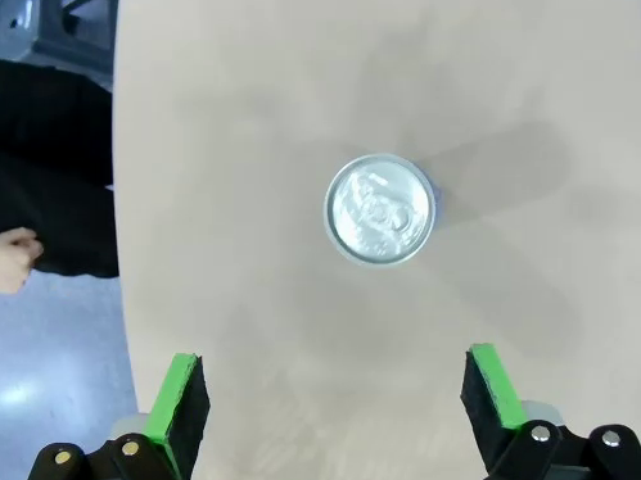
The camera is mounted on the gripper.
Q1. Point 59,404 vs point 253,265, which is nearer the lens?
A1. point 253,265

Q2. Point 54,49 vs point 212,425, which is nearer the lens?
A2. point 212,425

Q3. Point 373,198 vs point 541,444, which is nearer the lens?
A3. point 541,444

Q4. What's the z-distance of point 279,59 from the camera? Round it.
A4. 35 centimeters

Q5. Please estimate how far point 59,404 lies from point 279,59. Round it.
A5. 188 centimeters

